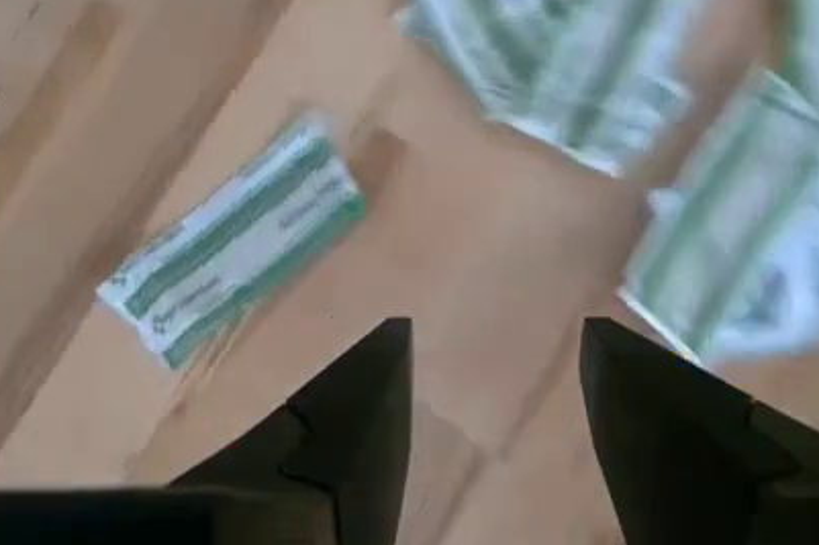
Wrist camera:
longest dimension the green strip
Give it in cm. 8.1 centimeters
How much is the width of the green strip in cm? 3.5 centimeters
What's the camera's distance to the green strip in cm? 20.4 centimeters
